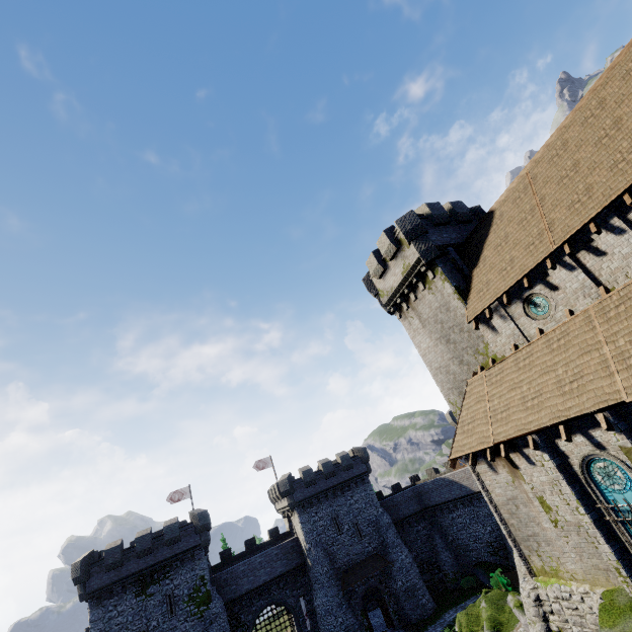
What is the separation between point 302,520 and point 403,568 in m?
12.1

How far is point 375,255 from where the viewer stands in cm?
2476

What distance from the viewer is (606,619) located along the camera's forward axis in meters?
10.4

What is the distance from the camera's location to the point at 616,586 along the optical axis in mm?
11477

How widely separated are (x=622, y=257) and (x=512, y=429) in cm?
787

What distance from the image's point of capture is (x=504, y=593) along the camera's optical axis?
25299mm

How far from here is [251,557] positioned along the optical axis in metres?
35.7

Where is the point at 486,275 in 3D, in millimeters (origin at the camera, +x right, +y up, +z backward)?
(9597, 2243, -18099)

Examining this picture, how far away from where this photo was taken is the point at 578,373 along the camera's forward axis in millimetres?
11707

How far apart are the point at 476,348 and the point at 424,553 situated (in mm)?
33225

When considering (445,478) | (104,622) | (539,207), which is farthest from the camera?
(445,478)

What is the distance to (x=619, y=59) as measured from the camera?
13371mm

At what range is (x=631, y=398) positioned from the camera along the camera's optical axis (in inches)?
383

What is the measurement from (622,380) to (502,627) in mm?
22524

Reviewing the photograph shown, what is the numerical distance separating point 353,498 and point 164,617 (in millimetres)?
21191

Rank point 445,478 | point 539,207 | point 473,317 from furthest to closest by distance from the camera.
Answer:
point 445,478, point 473,317, point 539,207

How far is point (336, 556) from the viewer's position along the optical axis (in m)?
34.9

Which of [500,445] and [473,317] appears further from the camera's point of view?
[473,317]

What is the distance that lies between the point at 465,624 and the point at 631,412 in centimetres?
2368

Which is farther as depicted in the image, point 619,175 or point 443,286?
point 443,286

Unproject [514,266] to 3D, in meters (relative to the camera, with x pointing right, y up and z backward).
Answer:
(9.84, 2.43, -15.99)

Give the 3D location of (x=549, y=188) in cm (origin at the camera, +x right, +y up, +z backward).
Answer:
(1101, 598, -1521)

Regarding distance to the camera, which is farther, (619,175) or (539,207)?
(539,207)
